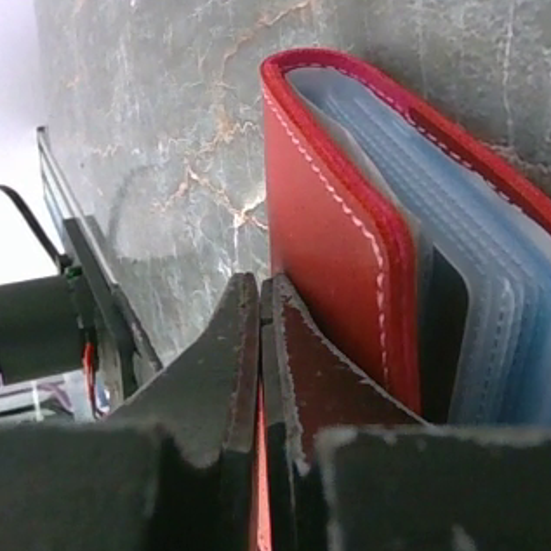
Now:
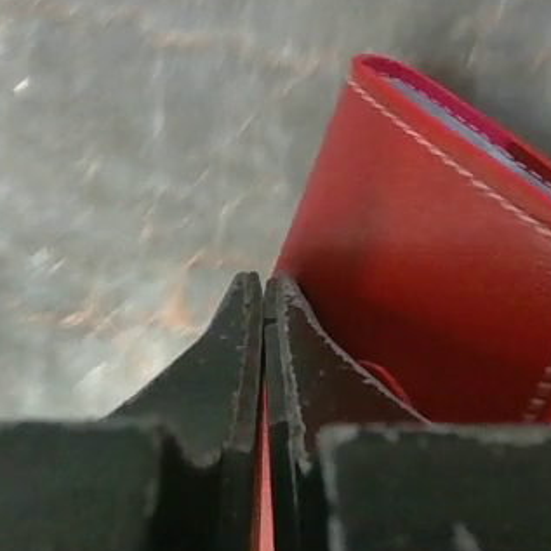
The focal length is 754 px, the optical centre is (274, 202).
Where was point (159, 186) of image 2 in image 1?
[200, 13]
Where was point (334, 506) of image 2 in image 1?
on the gripper
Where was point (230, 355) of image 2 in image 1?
on the gripper
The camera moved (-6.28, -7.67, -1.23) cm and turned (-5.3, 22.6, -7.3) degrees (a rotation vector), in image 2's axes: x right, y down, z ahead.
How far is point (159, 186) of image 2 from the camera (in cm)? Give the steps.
Same point in image 1: (200, 13)
Lens distortion: small
Without the rotation = (200, 13) rotated by (5.3, -22.6, 7.3) degrees = (-102, -123)
Shift in y = -123 − 186 = -309 px
Pixels from centre = -123 − 202 = -325 px
Depth = (focal length × move down − pixels from centre × move ahead) / shift = (754 × (-7.67) − (-325) × (-1.23)) / (-309) = (-5783.18 − 399.75) / (-309) = -6182.93 / (-309) = 20.0 cm
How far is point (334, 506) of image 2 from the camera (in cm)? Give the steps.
Same point in image 1: it moves with the camera, so can't triangulate
Estimated depth ≈ 3.3 cm
